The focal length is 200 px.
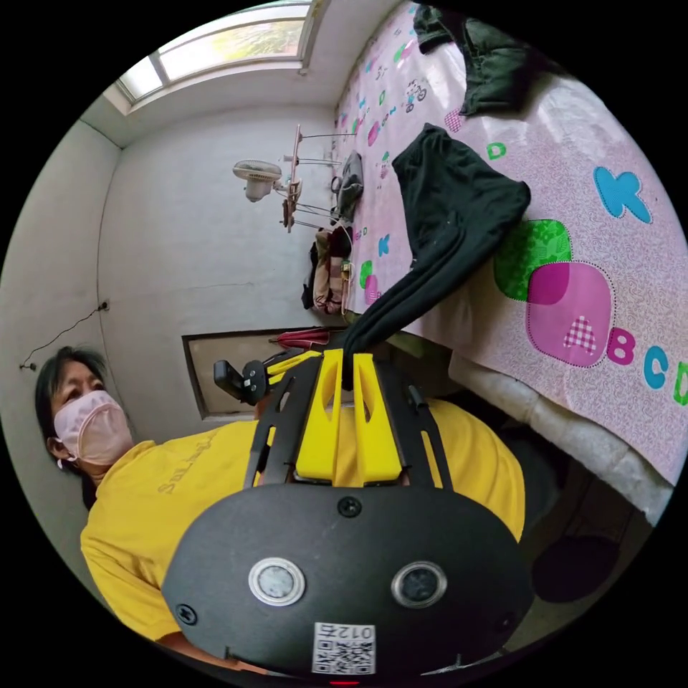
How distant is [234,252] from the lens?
1.18 metres

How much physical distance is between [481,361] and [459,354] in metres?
0.05

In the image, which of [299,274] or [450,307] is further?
[299,274]

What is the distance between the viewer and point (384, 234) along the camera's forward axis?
0.54m

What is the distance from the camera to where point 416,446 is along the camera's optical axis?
65 millimetres

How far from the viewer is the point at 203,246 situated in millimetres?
1095

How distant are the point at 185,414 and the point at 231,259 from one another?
4.529 ft

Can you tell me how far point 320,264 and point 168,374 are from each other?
4.921 feet

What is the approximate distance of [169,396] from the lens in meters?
1.31

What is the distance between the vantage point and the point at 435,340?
36.7 cm

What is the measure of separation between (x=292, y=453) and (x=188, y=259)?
1.65 meters

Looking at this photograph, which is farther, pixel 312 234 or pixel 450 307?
pixel 312 234

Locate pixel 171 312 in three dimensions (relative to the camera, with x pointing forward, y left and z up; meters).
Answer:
(1.149, 1.303, 0.280)

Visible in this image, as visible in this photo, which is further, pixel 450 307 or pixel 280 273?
pixel 280 273

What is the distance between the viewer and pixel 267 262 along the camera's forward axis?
1278 mm

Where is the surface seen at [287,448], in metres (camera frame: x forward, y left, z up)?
(0.063, 0.020, -0.034)

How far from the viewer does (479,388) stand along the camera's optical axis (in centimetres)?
26.7

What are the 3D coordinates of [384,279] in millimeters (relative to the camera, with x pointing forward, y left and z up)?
(570, -114, 212)

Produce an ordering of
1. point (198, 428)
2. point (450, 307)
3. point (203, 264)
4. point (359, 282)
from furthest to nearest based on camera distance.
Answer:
1. point (198, 428)
2. point (203, 264)
3. point (359, 282)
4. point (450, 307)

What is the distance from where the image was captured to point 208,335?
4.286ft

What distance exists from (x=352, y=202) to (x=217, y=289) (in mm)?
1079

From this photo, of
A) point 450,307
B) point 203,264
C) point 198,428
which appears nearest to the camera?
point 450,307

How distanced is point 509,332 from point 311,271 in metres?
0.99
